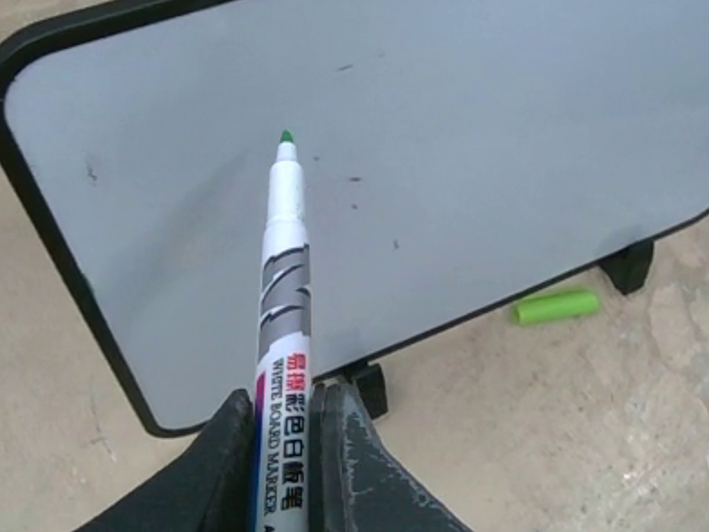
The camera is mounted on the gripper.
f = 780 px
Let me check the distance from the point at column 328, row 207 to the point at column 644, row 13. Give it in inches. roughly 4.5in
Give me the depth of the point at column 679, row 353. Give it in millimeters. Maybe 396mm.
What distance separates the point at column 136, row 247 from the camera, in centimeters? It's roughly 20.7cm from the lens.
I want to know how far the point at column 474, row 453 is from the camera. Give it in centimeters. Its depth is about 36.4cm.
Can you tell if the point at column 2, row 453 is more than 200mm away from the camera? Yes.
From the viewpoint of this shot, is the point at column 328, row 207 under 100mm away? No.
